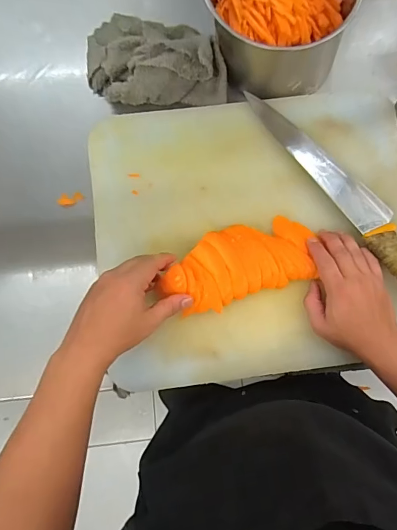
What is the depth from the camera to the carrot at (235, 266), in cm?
45.5
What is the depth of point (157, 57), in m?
0.471
